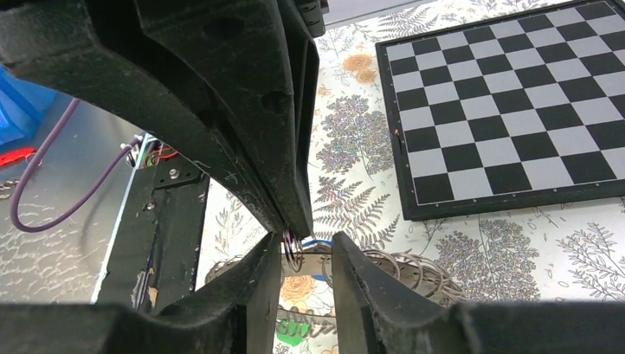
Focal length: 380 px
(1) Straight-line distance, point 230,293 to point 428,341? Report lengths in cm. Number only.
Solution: 5.4
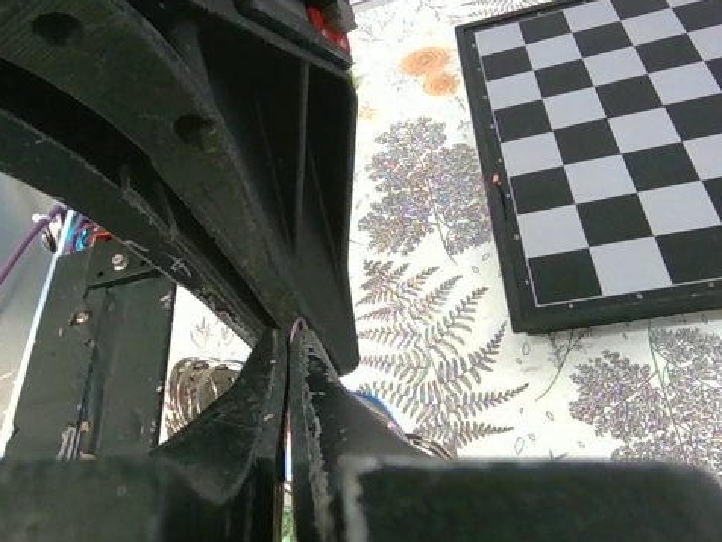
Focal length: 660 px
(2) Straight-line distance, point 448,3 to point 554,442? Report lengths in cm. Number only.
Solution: 44.9
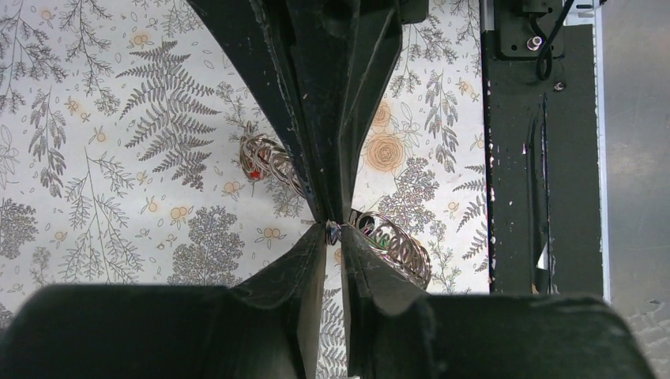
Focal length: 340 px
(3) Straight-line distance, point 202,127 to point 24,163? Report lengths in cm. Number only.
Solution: 18.1
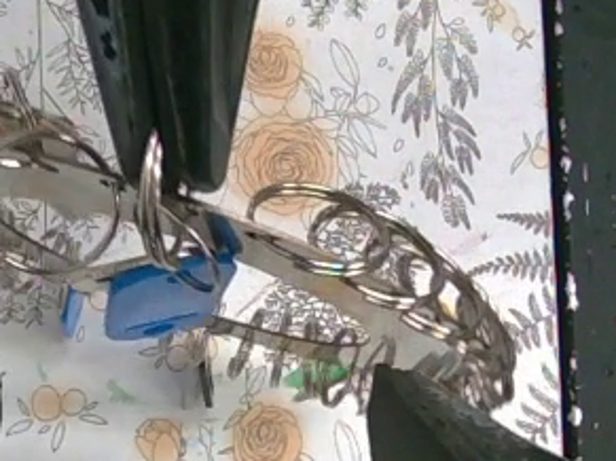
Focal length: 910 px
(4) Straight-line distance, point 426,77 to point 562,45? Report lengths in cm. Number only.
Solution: 5.9
